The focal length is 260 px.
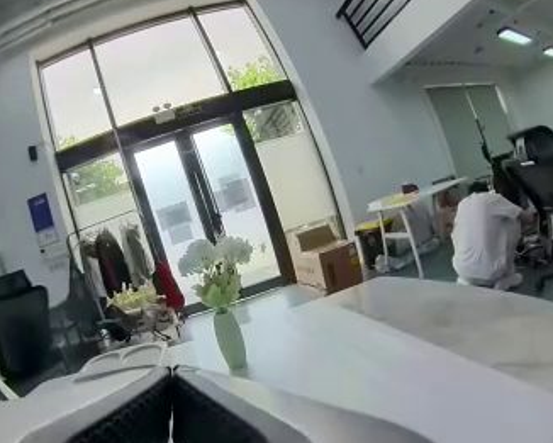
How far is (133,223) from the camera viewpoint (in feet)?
9.40

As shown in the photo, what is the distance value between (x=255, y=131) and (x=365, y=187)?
177.4 centimetres

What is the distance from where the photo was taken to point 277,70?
3.94 meters

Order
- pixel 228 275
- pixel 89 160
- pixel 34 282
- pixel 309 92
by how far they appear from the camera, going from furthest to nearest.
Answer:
pixel 309 92 → pixel 89 160 → pixel 34 282 → pixel 228 275

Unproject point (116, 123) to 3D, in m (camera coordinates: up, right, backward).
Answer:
(1.425, -2.093, -2.920)

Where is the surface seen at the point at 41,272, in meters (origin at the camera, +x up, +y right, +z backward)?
(-0.633, -2.799, -2.190)

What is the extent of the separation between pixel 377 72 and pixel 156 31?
3.46m

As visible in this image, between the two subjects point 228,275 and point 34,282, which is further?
point 34,282

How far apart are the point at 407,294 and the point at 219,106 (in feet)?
11.29

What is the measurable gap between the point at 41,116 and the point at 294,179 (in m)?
3.73

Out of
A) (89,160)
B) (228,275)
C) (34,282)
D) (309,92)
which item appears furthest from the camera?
(309,92)

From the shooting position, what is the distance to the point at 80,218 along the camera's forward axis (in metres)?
2.67

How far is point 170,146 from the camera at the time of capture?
10.454 ft

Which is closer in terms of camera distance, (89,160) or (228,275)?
(228,275)

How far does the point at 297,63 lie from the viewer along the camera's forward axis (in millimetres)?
3680

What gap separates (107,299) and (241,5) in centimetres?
516.3

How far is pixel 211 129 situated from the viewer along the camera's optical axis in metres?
3.42

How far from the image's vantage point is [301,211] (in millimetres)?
3868

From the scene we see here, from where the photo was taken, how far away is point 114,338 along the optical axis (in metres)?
2.36

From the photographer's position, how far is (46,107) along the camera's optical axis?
2.50 metres

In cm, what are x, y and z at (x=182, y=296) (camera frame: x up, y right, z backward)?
(-85.7, -102.2, -268.5)

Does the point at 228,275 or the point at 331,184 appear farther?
the point at 331,184

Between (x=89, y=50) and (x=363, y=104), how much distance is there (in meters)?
4.32
